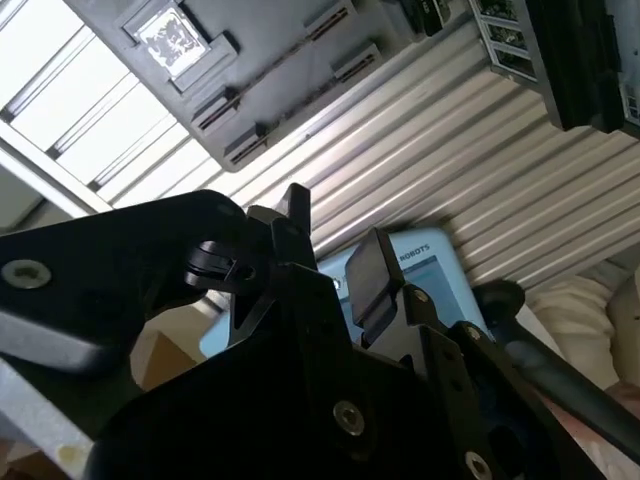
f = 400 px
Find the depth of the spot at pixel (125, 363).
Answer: 69 mm.
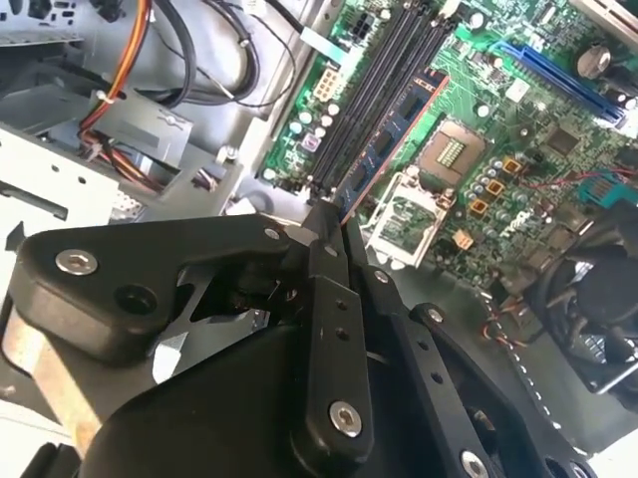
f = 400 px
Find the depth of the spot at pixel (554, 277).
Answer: 275 mm.
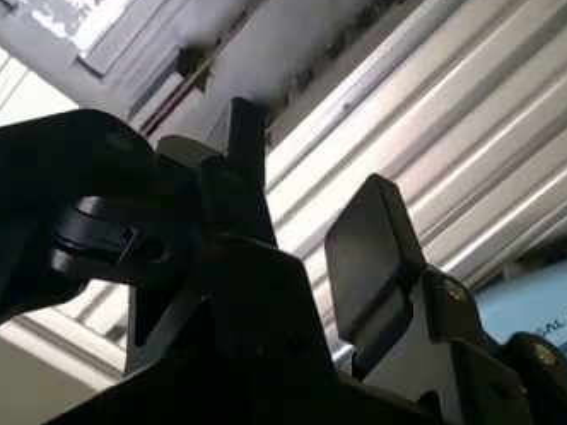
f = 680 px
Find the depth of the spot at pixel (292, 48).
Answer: 272 mm.
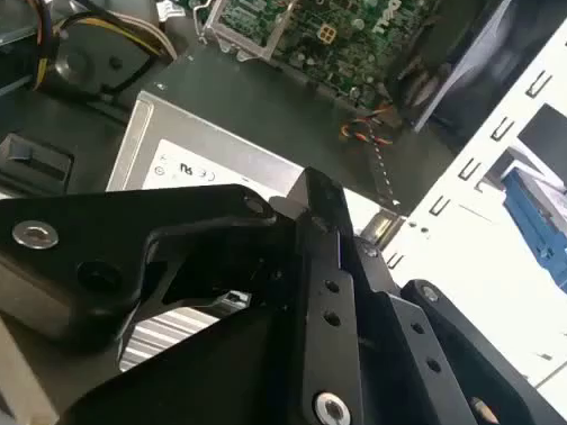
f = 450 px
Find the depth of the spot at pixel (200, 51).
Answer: 284 mm.
